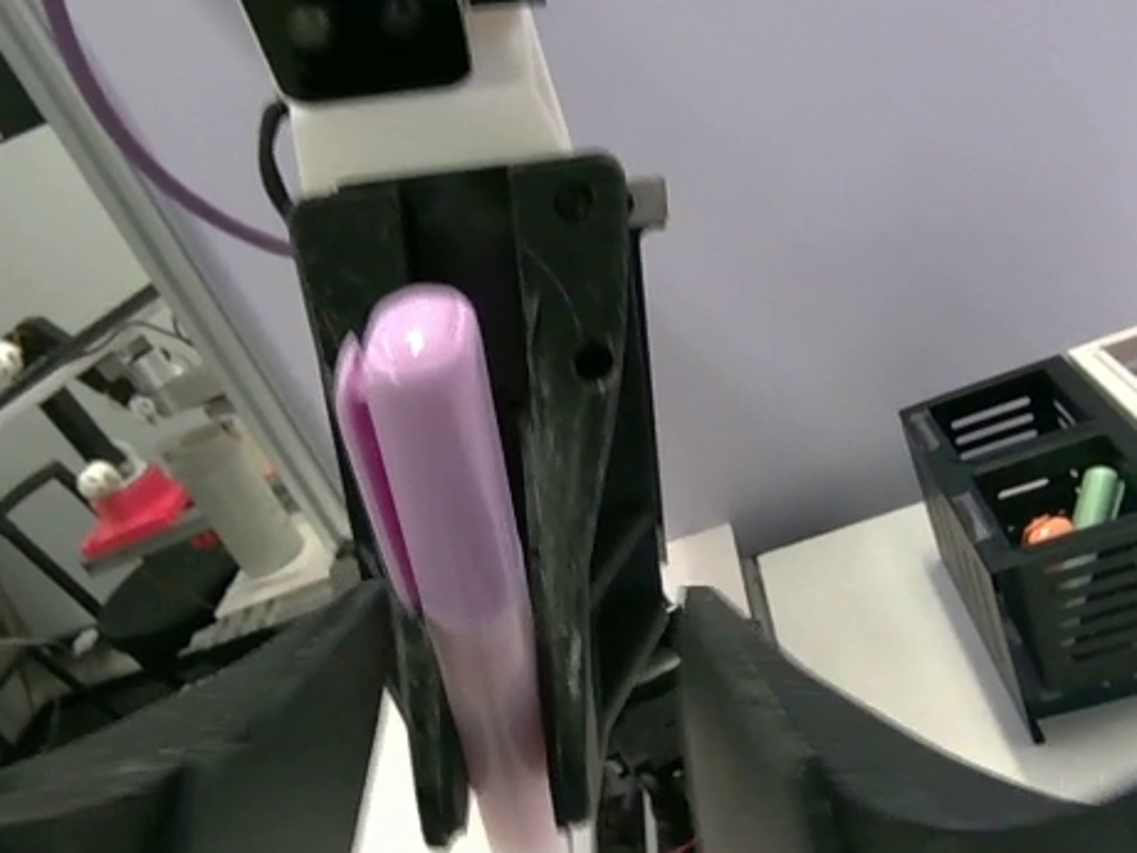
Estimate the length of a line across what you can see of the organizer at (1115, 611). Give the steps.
True span ≈ 21.1 cm
Edges: (1026, 367), (1129, 695)
Apparent span = √((1129 − 1026)² + (695 − 367)²) = 344 px
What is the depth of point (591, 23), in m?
0.653
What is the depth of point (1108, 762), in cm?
51.8
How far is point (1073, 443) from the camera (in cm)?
54.3
